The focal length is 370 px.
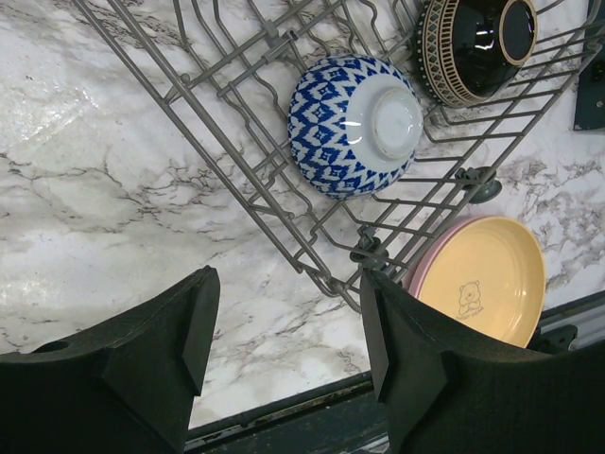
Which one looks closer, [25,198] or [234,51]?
[25,198]

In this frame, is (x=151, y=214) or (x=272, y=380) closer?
(x=151, y=214)

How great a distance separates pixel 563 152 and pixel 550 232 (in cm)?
10.8

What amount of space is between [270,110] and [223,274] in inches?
5.26

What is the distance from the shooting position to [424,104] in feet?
1.18

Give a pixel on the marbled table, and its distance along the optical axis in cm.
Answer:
(104,189), 24.3 cm

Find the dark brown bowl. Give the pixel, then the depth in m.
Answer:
(477, 38), 0.293 m

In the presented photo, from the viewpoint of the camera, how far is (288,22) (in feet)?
0.92

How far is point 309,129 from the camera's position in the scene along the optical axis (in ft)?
0.86

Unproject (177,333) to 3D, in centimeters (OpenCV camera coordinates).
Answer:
(-3.6, 2.8, 10.2)

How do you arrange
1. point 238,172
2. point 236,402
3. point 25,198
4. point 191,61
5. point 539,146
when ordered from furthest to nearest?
point 539,146
point 236,402
point 238,172
point 191,61
point 25,198

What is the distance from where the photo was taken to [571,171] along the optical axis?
20.07 inches

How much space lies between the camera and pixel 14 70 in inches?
8.30

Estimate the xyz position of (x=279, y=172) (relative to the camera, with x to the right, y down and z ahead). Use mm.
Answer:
(-21, -46, 288)

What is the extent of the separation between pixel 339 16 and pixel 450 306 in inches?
12.36

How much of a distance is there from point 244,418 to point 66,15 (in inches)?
12.80

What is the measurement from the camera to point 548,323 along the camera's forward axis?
1.812 feet

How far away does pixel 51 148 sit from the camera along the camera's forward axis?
22.5cm

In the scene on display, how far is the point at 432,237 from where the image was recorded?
25.4 centimetres

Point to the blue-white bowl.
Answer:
[352,123]
